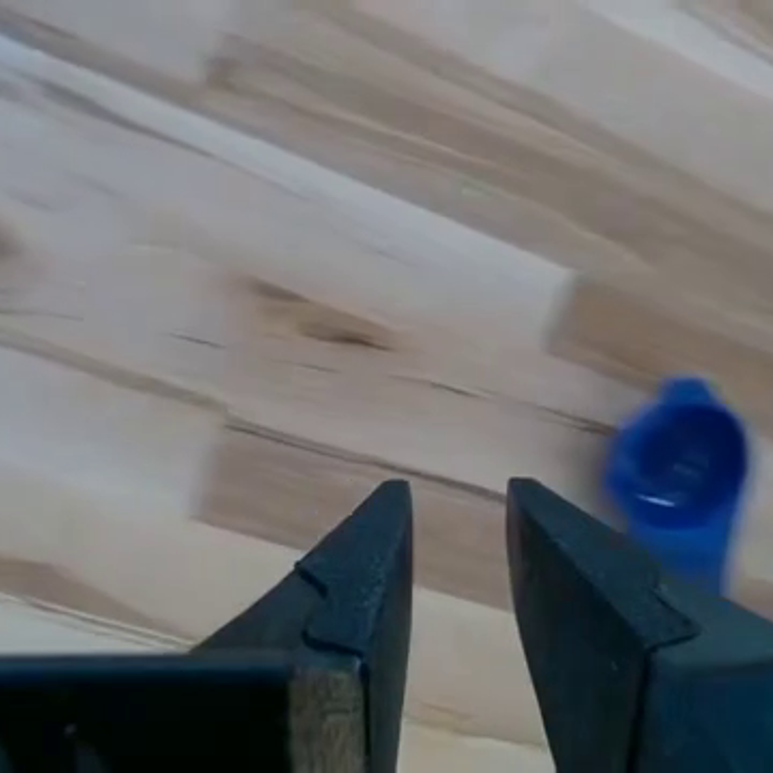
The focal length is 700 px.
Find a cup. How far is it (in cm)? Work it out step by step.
Position in the image: (677, 460)
Endpoints: (604, 464), (745, 493)
Size in the image = √((745 − 604)² + (493 − 464)²) = 144 px
Actual size ≈ 5.3 cm
Distance = focal length × actual size ÷ size in the image = 700 × 5.3 ÷ 144 = 25.8 cm
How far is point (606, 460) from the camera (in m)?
0.271
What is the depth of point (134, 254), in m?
0.233
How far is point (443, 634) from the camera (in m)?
0.271
